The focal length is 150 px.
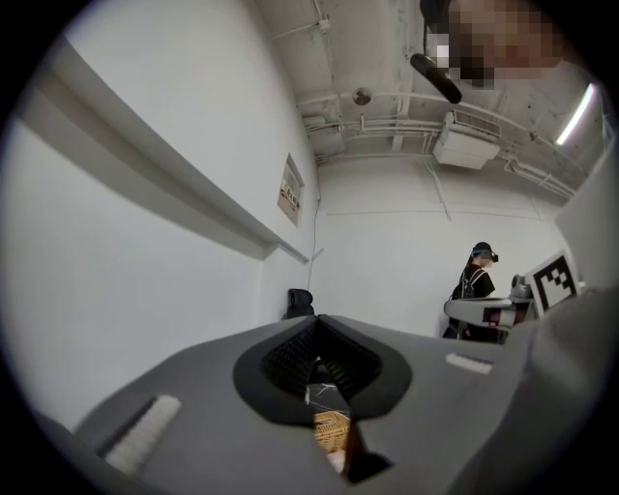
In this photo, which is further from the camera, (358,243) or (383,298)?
(358,243)

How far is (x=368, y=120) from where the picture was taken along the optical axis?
54.21 inches

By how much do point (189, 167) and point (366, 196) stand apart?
72.61 inches

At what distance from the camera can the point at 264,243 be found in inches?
40.83

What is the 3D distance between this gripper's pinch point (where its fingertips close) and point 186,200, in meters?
0.669

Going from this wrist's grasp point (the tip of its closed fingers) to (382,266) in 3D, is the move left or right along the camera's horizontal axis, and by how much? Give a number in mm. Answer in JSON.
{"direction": "right", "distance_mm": 781}

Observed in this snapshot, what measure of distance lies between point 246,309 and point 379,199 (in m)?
1.858

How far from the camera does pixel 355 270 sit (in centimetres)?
155.9

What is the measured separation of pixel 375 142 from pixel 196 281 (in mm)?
2614

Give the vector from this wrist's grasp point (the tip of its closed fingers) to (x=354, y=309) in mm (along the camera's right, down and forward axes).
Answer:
(457, 637, 1333)

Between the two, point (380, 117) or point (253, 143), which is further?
point (380, 117)

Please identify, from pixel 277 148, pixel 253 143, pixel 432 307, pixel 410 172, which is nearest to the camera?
pixel 253 143

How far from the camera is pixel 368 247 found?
159.4cm

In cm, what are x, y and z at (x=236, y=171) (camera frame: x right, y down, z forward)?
(-32.4, -32.3, 55.4)

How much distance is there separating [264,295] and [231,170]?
778mm

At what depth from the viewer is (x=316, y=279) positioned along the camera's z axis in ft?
5.356

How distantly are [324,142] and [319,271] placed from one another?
1.710 m

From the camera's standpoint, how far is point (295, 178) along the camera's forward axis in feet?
4.405

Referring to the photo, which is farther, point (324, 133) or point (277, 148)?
point (324, 133)

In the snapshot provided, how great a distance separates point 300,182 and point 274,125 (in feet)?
2.124

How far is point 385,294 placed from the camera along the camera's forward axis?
140.8 centimetres

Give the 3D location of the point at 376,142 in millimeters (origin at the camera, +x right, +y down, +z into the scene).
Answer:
(999, -1566, 1826)

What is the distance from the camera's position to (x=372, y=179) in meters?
1.825

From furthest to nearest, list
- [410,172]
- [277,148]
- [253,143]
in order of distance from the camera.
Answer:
[410,172] > [277,148] > [253,143]

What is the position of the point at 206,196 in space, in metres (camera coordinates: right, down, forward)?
(-0.446, -0.209, 0.527)

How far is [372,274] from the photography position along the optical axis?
1502 millimetres

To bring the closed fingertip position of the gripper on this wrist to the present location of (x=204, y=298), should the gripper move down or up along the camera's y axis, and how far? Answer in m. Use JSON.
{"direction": "down", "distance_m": 0.185}
